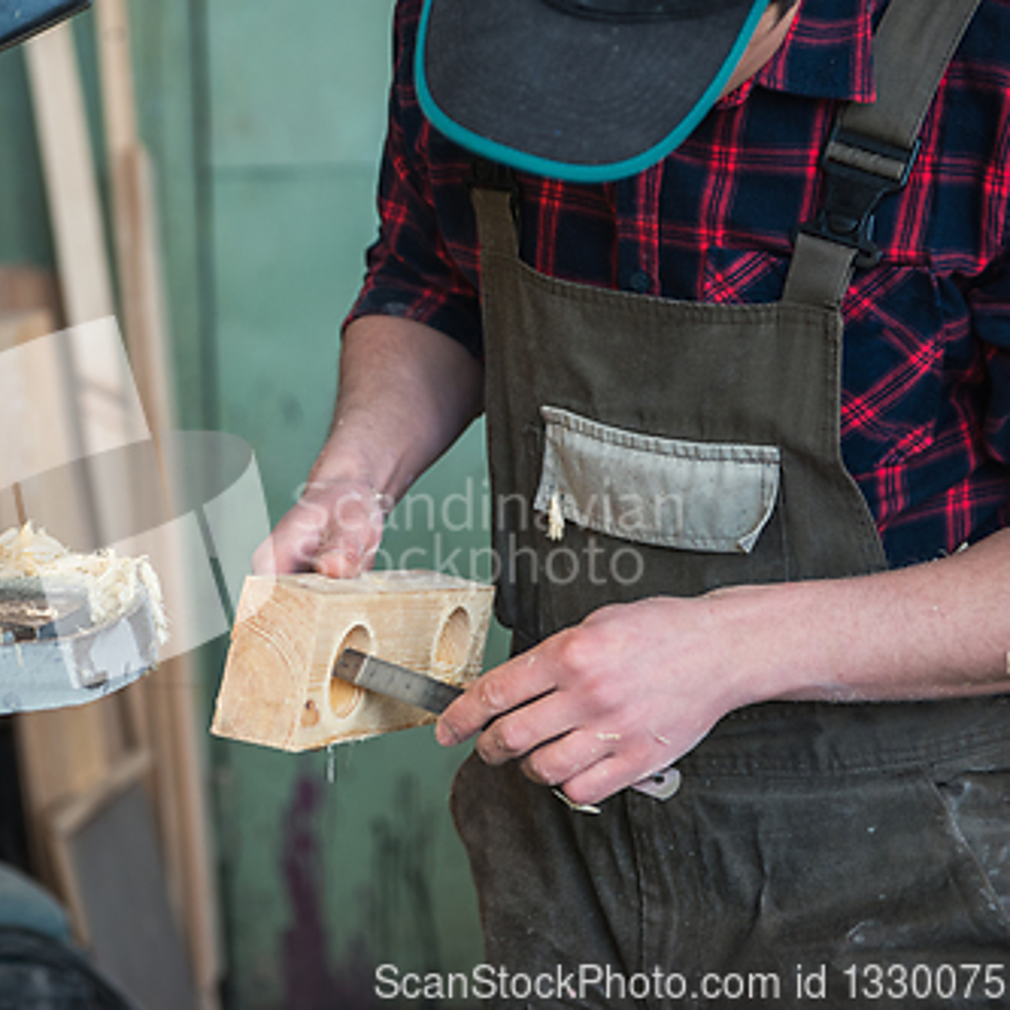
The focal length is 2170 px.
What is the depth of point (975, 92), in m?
1.12
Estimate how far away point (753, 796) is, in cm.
121.3
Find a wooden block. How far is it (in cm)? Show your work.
Position in the image: (323, 632)
Endpoints: (219, 696), (492, 599)
Size in pixels = sqrt((492 - 219)^2 + (696 - 599)^2) = 290 px
Real size: about 15.4 cm
Distance from the camera = focal length * real size / size in pixels = 2170 * 15.4 / 290 = 115.2 cm
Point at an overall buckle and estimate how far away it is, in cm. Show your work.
Position in the image: (856, 189)
Endpoints: (841, 244), (875, 141)
Size in pixels = sqrt((875 - 841)^2 + (244 - 141)^2) = 108 px
Real size: about 5.6 cm
Distance from the camera = focal length * real size / size in pixels = 2170 * 5.6 / 108 = 112.5 cm
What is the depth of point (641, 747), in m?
1.11
